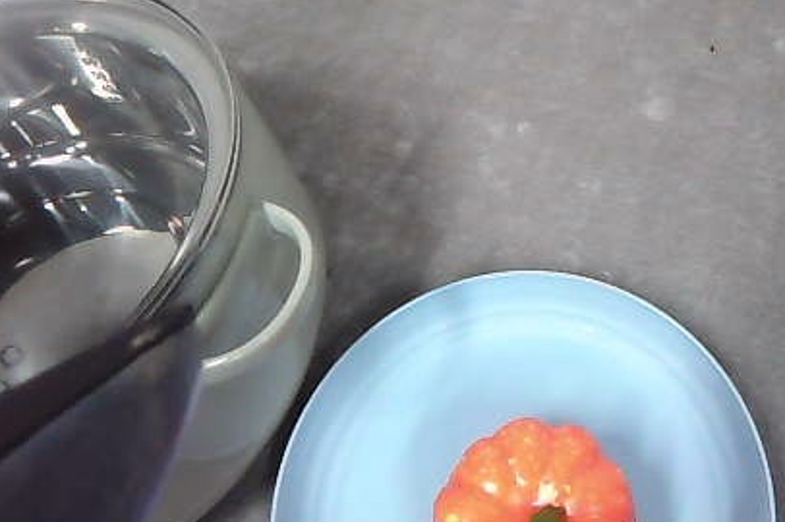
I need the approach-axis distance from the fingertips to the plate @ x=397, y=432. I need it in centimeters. About 20.5 cm, forward only.
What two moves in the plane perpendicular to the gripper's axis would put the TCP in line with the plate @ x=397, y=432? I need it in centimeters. The sideways and vertical offset from the gripper's axis to the plate @ x=397, y=432 is 4.9 cm to the left and 18.3 cm down.
